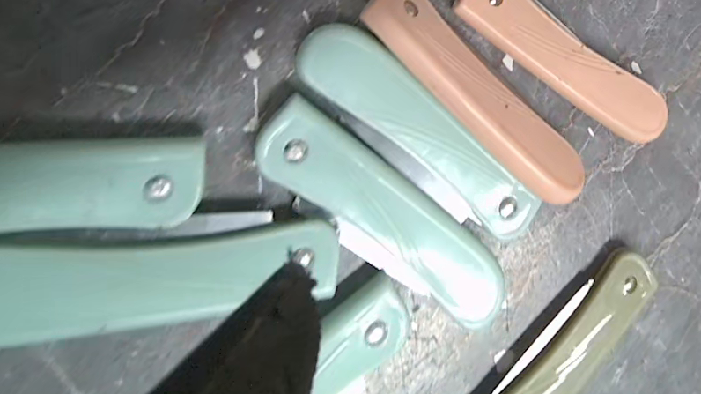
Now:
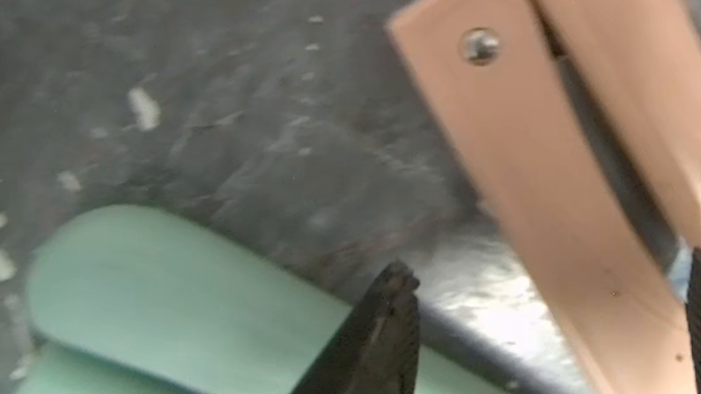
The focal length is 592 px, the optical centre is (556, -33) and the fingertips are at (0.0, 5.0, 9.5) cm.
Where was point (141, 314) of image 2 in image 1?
[350, 81]
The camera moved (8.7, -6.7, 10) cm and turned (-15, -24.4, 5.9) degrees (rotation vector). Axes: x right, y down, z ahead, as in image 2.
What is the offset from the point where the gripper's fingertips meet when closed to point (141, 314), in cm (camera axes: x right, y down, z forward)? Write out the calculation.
In image 1: (350, 81)
Lens distortion: small
Without the rotation = (350, 81) rotated by (15, 24.4, -5.9) degrees = (616, -73)
Disparity in x = 616 − 141 = 475 px
Pixels from centre = 616 − 556 = 60 px
Depth = (focal length × move right − pixels from centre × move ahead) / disparity = (592 × 8.7 − 60 × 10) / 475 = (5150.4 − 600) / 475 = 4550.4 / 475 = 9.6 cm
Right of the camera ≈ -6.7 cm
Down from the camera ≈ 5.3 cm
From the fingertips = (right, down, depth) − fingertips = (-6.7, 5.3, 9.6) − (0.0, 5.0, 9.5) = (-6.7, 0.3, 0.1) cm
If I closed now, would that point be between the fingertips? no
